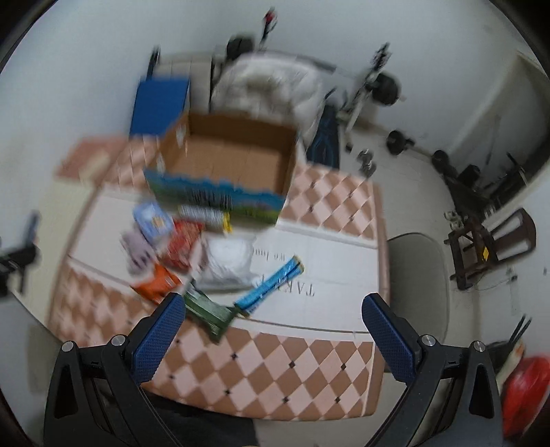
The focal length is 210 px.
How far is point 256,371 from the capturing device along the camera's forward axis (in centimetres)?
35.6

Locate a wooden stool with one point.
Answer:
(495, 244)

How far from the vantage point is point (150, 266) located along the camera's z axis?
0.408m

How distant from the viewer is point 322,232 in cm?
51.1

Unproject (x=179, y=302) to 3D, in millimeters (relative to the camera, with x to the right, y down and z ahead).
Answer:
(-53, 40, 109)

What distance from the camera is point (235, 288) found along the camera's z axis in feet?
1.388

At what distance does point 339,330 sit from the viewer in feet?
1.362

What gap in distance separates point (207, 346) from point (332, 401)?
0.299 metres

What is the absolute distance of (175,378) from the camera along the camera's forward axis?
316 millimetres

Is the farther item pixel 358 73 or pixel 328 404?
pixel 358 73

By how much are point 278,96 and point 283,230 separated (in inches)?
32.03

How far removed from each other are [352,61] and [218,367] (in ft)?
7.433

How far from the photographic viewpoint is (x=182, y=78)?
81.4cm

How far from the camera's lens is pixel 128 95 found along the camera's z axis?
0.725 metres

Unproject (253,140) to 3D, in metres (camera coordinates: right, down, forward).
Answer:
(-0.056, -0.265, 0.566)

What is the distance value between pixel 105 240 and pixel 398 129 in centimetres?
268.7

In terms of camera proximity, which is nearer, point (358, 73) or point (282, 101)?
point (282, 101)

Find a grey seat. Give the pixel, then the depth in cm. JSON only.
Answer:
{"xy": [419, 275], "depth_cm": 46.9}

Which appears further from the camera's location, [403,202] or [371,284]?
[403,202]

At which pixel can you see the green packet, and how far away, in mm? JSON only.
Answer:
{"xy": [210, 313], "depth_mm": 375}
